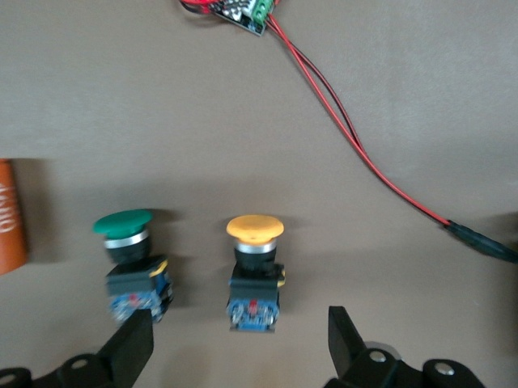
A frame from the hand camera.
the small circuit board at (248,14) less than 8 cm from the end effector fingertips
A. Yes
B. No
B

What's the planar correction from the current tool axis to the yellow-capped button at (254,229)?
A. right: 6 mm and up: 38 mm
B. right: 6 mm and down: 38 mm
A

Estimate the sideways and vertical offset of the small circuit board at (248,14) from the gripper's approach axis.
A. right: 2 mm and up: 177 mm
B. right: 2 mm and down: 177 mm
A

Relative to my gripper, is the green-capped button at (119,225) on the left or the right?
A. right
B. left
B

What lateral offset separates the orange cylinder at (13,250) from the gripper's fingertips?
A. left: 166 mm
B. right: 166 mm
A

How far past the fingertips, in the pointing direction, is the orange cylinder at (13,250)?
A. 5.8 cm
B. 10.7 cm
A

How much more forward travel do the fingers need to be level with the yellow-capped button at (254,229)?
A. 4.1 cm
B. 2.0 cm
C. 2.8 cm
A

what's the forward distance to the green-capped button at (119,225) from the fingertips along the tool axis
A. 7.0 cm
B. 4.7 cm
B

